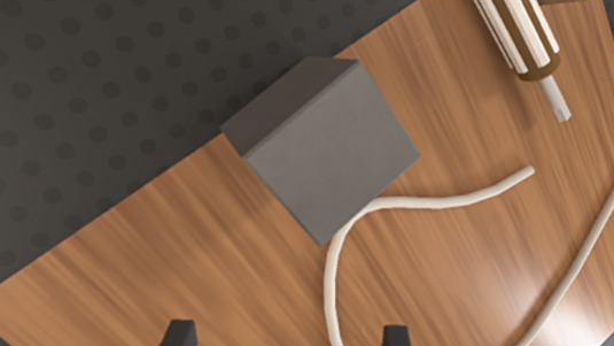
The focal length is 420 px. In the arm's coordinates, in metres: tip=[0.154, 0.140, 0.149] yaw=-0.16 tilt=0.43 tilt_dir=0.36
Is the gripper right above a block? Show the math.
Block: pixel (323, 143)
Going straight down, the gripper lands at: (234, 211)
Offset right in the image ≈ 0.022 m
Offset up in the image ≈ 0.045 m
Image right, in the arm's axes = (cos(yaw), sin(yaw)) = (cos(-0.16), sin(-0.16)) = (0.987, -0.159)
Image up, in the arm's axes = (-sin(yaw), cos(yaw)) = (0.159, 0.987)
Move = offset right · image right + offset up · image up = 0.022 · (0.987, -0.159) + 0.045 · (0.159, 0.987) = (0.029, 0.041) m
New position = tip + move = (0.154, 0.140) + (0.029, 0.041) = (0.183, 0.181) m
Length of the move = √(0.029² + 0.041²) = 0.050 m
Lined up (within 0.02 m)? 0.050 ≥ 0.02, so no
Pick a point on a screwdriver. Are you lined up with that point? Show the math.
Screwdriver: pixel (514, 17)
Going straight down, the gripper lands at: (234, 211)
Offset right in the image ≈ 0.138 m
Offset up in the image ≈ 0.095 m
Image right, in the arm's axes = (cos(yaw), sin(yaw)) = (cos(-0.16), sin(-0.16)) = (0.987, -0.159)
Image up, in the arm's axes = (-sin(yaw), cos(yaw)) = (0.159, 0.987)
Move = offset right · image right + offset up · image up = 0.138 · (0.987, -0.159) + 0.095 · (0.159, 0.987) = (0.151, 0.072) m
New position = tip + move = (0.154, 0.140) + (0.151, 0.072) = (0.305, 0.212) m
Length of the move = √(0.151² + 0.072²) = 0.167 m
Lined up (within 0.02 m)? 0.167 ≥ 0.02, so no
